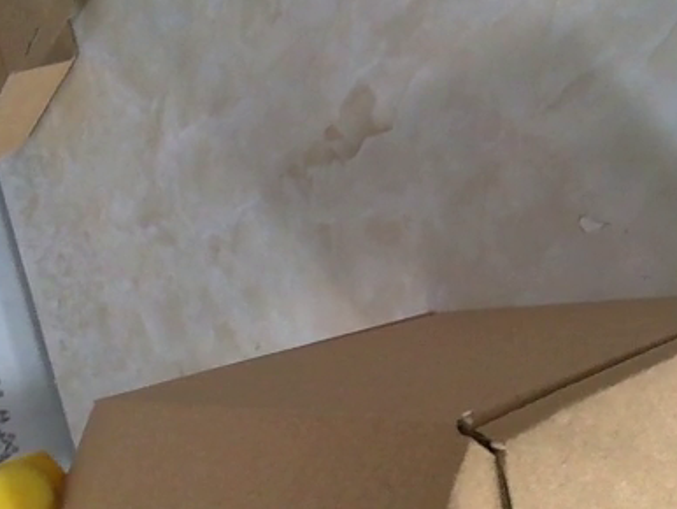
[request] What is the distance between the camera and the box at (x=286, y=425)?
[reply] 12.9 centimetres.
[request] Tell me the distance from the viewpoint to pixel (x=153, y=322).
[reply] 51.9 centimetres.
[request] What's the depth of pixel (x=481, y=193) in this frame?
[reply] 27.7 centimetres.
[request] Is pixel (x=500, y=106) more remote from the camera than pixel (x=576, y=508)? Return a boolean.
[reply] True
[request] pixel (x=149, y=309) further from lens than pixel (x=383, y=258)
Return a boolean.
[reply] True
